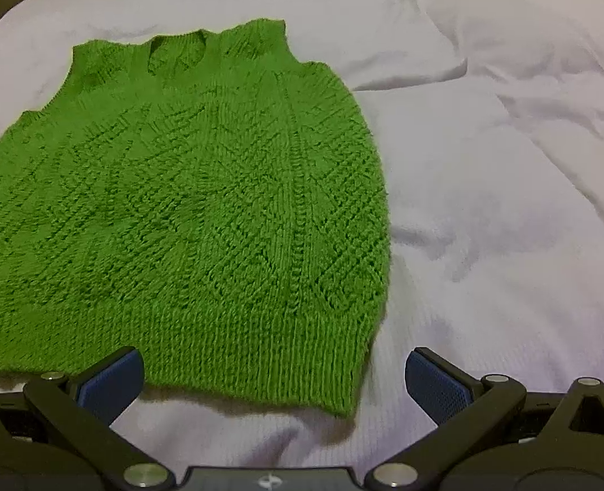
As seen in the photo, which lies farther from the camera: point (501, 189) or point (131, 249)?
Point (501, 189).

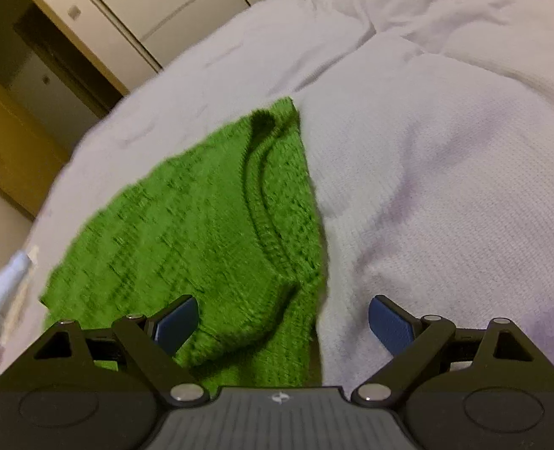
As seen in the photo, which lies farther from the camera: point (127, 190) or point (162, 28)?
Point (162, 28).

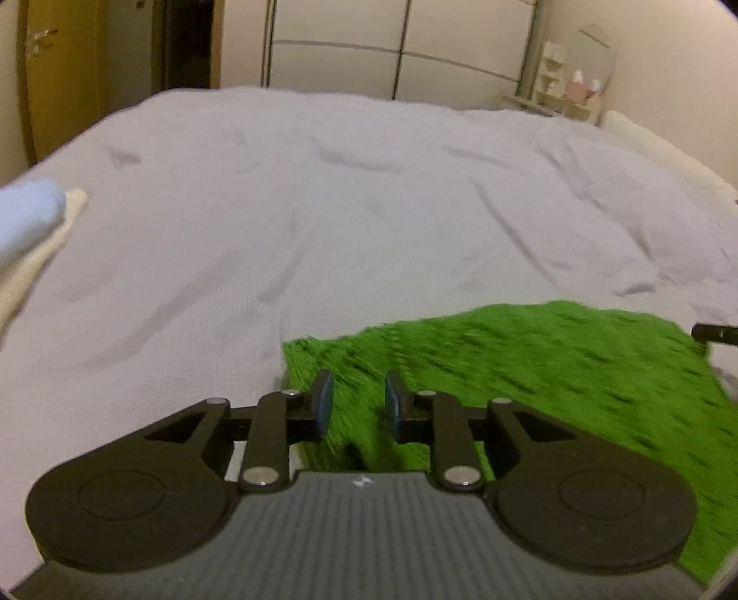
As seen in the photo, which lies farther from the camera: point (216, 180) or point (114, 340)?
Point (216, 180).

